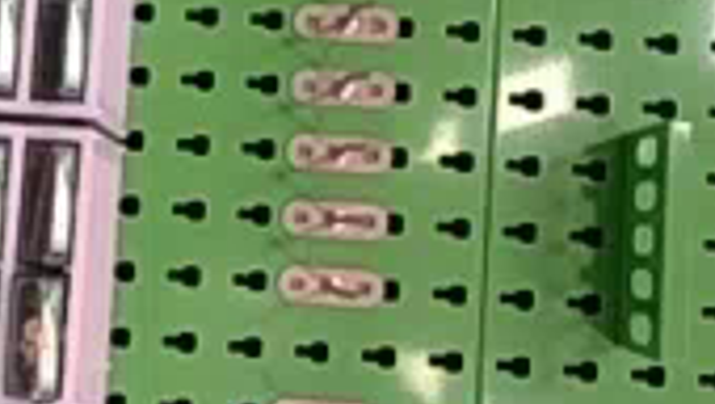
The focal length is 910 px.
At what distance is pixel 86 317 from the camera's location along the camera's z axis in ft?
1.80

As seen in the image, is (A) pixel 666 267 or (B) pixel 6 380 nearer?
(B) pixel 6 380

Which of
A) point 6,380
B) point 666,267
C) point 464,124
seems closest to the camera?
point 6,380

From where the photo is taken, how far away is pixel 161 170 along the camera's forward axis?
26.83 inches

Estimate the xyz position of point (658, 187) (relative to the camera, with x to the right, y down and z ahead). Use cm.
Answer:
(20.0, -1.1, 67.1)

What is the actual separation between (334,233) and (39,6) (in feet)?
0.93

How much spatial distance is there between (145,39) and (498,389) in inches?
14.73

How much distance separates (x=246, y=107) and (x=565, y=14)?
0.829ft

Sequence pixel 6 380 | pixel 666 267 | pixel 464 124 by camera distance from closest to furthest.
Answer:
pixel 6 380 < pixel 666 267 < pixel 464 124

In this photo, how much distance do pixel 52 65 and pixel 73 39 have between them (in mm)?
21

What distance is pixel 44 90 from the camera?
52.6 cm

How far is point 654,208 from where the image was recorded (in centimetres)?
67.5

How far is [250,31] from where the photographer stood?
0.69m

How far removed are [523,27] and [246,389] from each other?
0.34 m

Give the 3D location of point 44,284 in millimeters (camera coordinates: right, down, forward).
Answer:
(-181, 48, 507)

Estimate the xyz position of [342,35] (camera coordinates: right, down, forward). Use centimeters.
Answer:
(-1.3, -12.8, 70.2)

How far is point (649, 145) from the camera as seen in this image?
70.4 centimetres

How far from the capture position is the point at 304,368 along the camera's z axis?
69.3 centimetres

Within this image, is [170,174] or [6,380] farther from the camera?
[170,174]

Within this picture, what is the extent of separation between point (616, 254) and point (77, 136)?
1.334ft

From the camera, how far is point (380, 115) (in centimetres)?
70.5

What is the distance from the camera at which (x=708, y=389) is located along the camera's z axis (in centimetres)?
73.3
